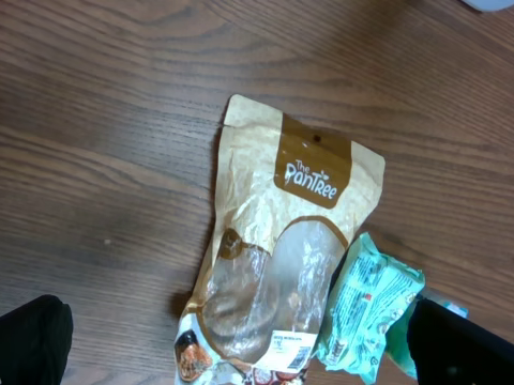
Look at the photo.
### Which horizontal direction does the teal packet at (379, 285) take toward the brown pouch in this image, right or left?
left

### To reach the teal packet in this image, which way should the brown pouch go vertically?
down

